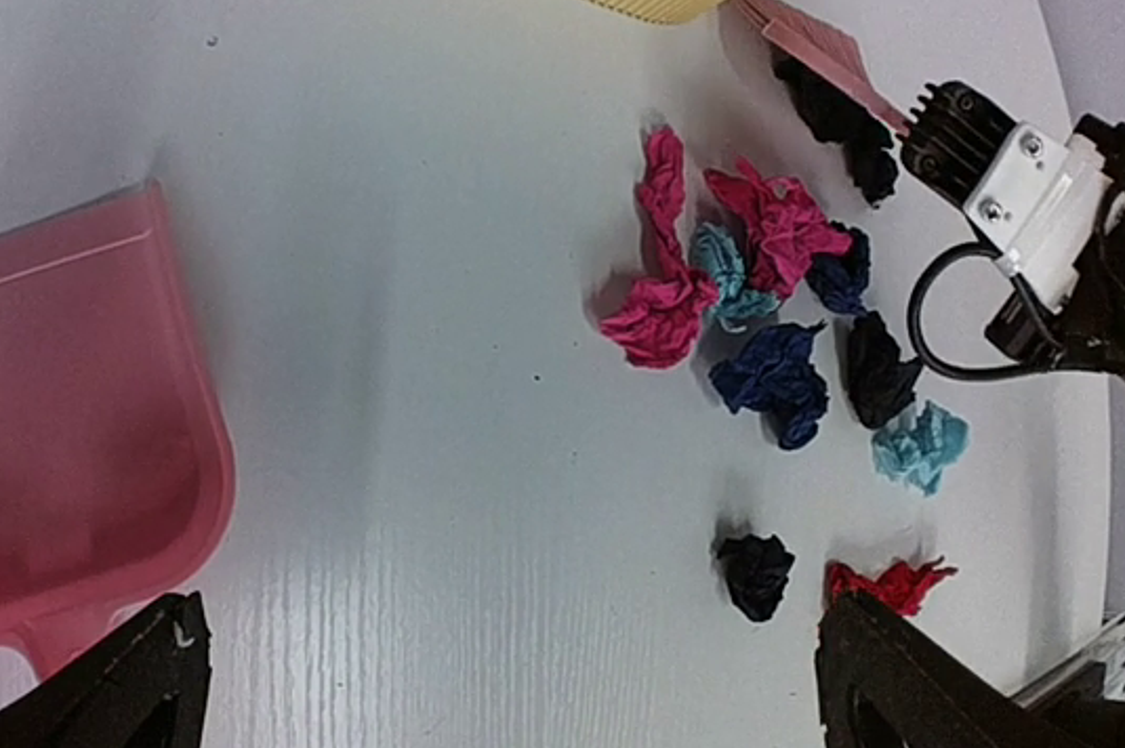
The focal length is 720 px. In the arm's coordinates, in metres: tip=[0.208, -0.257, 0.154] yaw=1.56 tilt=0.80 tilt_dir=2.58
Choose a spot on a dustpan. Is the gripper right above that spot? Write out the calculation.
Dustpan: pixel (51, 469)
Spot straight below the gripper: (302, 520)
Gap right in the picture ≈ -0.085 m
Gap up in the picture ≈ 0.012 m
Picture right, in the arm's axes = (cos(yaw), sin(yaw)) = (cos(1.56), sin(1.56)) = (0.011, 1.000)
Picture up, in the arm's axes = (-sin(yaw), cos(yaw)) = (-1.000, 0.011)
Move = gap right × picture right + gap up × picture up = -0.085 × (0.011, 1.000) + 0.012 × (-1.000, 0.011) = (-0.013, -0.085) m
Target = tip + move = (0.208, -0.257) + (-0.013, -0.085) = (0.195, -0.342) m
Distance to move = √((-0.013)² + (-0.085)²) = 0.086 m
Lined up (within 0.02 m)? 0.086 ≥ 0.02, so no
